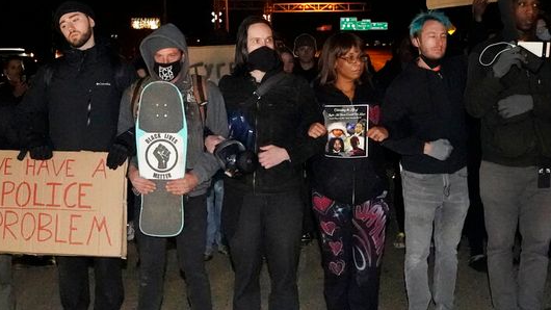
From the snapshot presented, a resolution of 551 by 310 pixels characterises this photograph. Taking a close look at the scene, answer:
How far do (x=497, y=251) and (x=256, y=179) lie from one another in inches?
67.8

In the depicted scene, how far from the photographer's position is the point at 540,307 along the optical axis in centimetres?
516

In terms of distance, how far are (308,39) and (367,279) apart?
3715mm

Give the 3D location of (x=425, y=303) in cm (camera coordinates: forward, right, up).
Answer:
(518, 101, -100)

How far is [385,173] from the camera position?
5063mm

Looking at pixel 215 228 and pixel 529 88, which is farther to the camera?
pixel 215 228

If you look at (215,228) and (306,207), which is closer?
(306,207)

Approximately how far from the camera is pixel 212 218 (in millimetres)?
7481

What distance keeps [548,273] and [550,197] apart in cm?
200

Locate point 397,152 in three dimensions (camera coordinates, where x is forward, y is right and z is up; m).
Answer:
(4.93, 0.79, 0.02)

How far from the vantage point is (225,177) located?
490 cm

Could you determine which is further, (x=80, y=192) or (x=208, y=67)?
(x=208, y=67)

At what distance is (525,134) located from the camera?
483 cm

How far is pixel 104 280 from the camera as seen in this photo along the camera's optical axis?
5039 mm

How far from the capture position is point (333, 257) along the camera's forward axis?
16.7 ft

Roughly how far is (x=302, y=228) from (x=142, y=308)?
44.5 inches

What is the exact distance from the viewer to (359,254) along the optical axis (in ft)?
16.7

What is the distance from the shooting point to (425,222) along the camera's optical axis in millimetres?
5068

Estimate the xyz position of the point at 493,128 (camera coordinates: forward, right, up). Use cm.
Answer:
(495, 141, 17)

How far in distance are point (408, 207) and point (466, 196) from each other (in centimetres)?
39

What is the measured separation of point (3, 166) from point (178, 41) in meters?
1.43
